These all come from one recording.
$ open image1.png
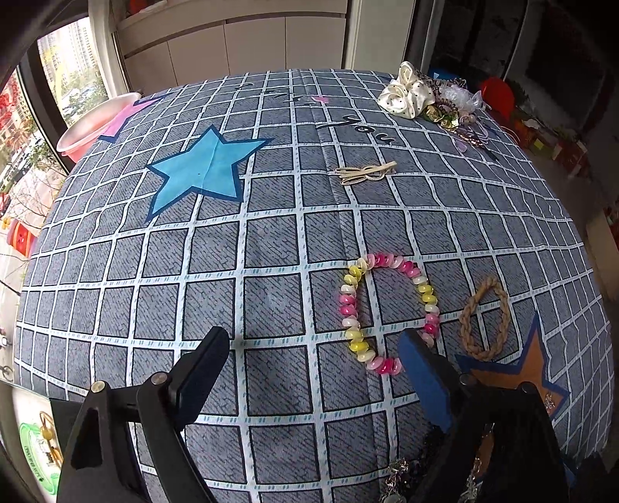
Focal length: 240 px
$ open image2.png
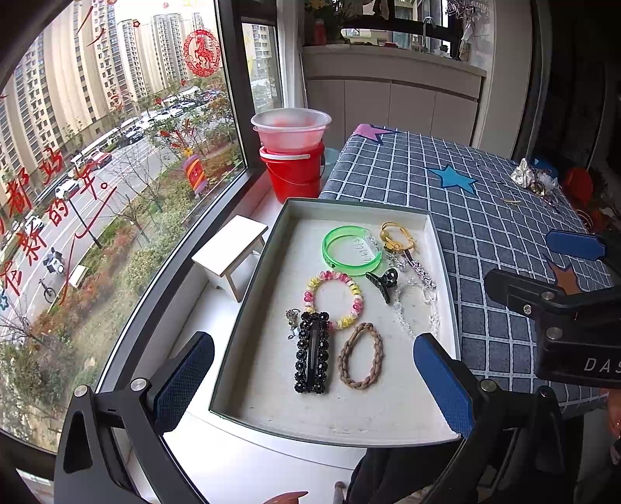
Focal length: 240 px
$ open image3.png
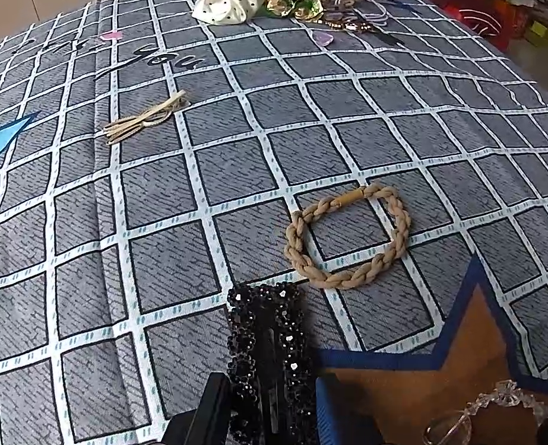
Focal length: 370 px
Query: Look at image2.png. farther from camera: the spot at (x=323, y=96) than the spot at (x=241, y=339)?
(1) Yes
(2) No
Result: 1
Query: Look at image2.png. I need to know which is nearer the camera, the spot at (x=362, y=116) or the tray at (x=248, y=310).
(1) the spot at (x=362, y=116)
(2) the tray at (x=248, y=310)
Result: 2
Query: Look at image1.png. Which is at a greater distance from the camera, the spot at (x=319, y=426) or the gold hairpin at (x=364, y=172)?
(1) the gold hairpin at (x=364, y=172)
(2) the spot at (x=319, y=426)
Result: 1
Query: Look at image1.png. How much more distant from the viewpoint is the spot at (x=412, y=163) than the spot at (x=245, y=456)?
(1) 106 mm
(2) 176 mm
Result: 1
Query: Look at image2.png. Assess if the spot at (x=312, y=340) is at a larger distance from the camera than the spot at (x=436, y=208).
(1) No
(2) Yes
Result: 1
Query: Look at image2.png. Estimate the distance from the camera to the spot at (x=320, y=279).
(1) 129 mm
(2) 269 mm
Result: 2
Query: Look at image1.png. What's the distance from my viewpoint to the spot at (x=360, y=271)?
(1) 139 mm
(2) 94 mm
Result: 1
